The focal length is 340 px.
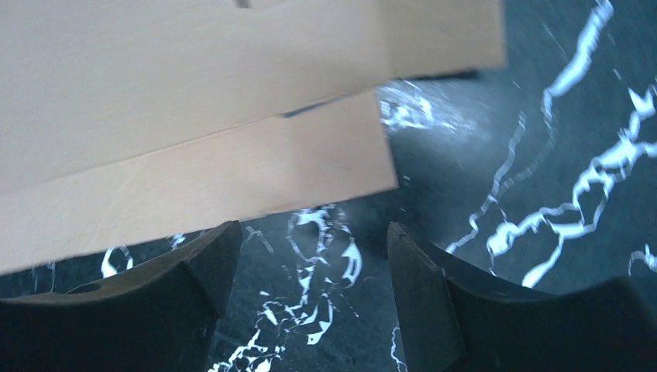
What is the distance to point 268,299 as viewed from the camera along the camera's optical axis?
0.229m

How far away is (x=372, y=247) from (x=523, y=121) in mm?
110

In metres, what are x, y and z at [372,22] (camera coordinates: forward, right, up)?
(0.187, 0.024, 0.093)

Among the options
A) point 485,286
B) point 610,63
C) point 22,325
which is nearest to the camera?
point 22,325

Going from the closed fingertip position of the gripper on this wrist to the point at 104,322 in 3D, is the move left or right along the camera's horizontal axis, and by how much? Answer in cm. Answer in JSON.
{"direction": "left", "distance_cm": 3.1}

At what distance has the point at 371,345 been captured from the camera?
0.218 metres

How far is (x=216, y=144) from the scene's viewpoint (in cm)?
21.7

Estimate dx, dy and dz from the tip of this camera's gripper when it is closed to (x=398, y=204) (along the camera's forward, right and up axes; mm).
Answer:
(51, 49, 9)

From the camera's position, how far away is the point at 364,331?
21.8 centimetres

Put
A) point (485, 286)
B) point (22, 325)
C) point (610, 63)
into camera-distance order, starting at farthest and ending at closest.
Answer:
point (610, 63) → point (485, 286) → point (22, 325)

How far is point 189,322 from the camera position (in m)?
0.094

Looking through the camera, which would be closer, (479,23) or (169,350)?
(169,350)

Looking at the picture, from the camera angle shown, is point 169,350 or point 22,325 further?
point 169,350

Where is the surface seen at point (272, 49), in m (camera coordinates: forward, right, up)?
(0.201, -0.034, 0.084)

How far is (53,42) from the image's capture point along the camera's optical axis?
0.230 m

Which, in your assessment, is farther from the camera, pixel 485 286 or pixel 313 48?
pixel 313 48

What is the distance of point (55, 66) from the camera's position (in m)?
0.233

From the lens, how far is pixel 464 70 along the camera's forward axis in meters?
0.182

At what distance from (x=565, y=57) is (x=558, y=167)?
2.24 inches

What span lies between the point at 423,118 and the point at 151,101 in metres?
0.175

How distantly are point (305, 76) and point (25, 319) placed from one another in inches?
7.03

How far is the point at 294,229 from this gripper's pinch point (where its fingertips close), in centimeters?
6.9

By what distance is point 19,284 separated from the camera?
274mm

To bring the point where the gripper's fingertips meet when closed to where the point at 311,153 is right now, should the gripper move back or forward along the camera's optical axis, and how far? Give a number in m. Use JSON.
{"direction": "forward", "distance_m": 0.057}

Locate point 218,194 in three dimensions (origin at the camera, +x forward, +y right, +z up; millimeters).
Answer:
(222, -73, -4)

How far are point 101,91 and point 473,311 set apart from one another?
26.3 cm

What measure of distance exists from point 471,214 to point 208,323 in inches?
5.92
